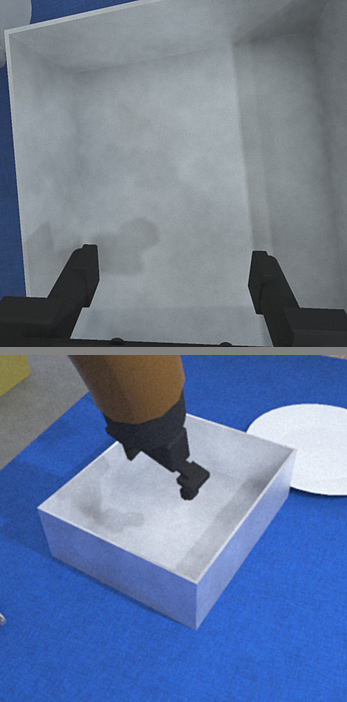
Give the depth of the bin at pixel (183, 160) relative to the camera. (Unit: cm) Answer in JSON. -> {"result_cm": 25.2}
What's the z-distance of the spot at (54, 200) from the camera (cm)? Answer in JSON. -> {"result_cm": 22.7}
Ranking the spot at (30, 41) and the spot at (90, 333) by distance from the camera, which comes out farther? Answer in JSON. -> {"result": "spot at (90, 333)"}
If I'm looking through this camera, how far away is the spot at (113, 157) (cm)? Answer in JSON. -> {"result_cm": 26.4}
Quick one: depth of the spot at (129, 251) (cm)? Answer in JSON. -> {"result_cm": 26.1}
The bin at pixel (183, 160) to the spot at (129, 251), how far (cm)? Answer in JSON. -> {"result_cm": 8.9}
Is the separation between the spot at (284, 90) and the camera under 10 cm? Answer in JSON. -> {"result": false}
